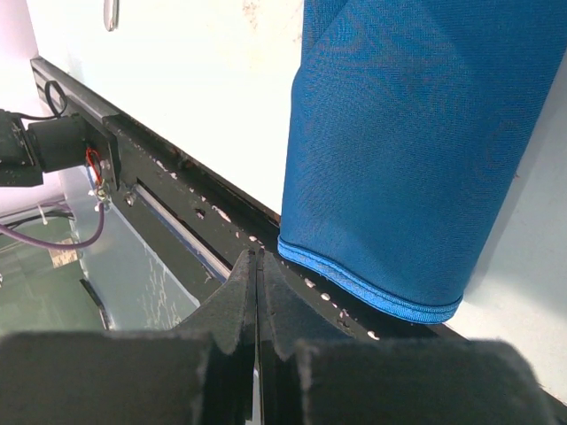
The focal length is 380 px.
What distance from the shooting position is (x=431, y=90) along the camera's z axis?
0.117m

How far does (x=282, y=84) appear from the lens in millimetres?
194

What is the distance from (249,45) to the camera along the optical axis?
20.3 cm

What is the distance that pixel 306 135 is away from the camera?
0.520 ft

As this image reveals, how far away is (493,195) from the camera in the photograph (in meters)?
0.124

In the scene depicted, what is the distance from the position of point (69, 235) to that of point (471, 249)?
2.909 ft

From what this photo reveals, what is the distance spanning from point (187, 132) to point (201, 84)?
0.155ft

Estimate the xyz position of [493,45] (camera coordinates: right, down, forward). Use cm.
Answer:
(5.6, -4.4, 10.4)

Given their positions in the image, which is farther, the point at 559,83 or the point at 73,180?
the point at 73,180

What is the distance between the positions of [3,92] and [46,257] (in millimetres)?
334

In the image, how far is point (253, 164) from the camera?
0.233 m

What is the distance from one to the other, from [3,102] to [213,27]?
648 millimetres

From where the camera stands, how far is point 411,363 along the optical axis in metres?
0.032

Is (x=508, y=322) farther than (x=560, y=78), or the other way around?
(x=508, y=322)

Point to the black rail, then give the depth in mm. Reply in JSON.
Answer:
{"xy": [174, 190], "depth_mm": 333}

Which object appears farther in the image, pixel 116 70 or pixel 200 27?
pixel 116 70

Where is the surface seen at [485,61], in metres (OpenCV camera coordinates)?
(0.055, -0.041, 0.107)

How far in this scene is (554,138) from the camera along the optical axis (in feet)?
0.378
